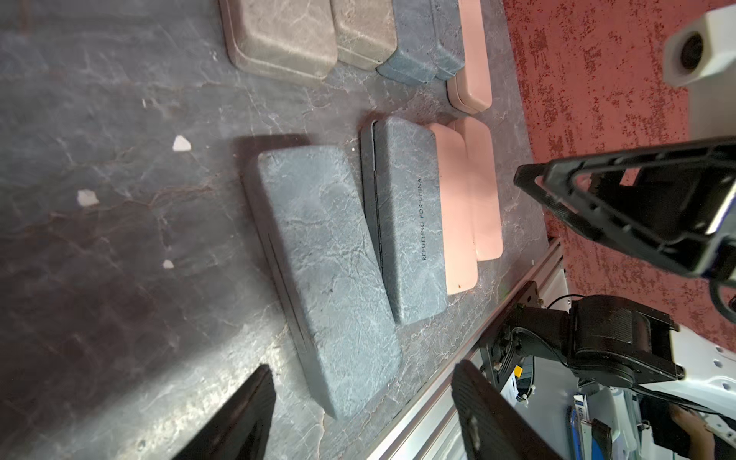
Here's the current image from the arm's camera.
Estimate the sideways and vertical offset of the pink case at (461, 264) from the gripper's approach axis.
right 0.101 meters, down 0.065 meters

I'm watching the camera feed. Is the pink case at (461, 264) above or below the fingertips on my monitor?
above

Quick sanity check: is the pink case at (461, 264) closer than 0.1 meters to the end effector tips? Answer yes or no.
no

